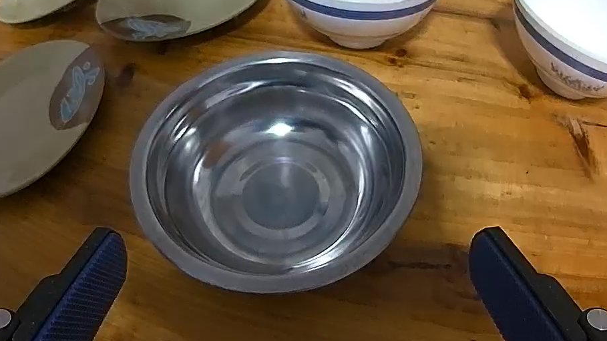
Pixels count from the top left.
To end up at the steel bowl located at column 275, row 172, should the top bowl located at column 564, row 7 be nudged left or right? Answer: left
Given a maximum jaw aperture of 20 cm, is the steel bowl located at column 275, row 172 narrow enough to be grasped between the jaws? (Y/N) Answer: Y
In the photo, compared with the steel bowl located at column 275, row 172, is the top bowl located at column 564, row 7 down or up? Answer: up
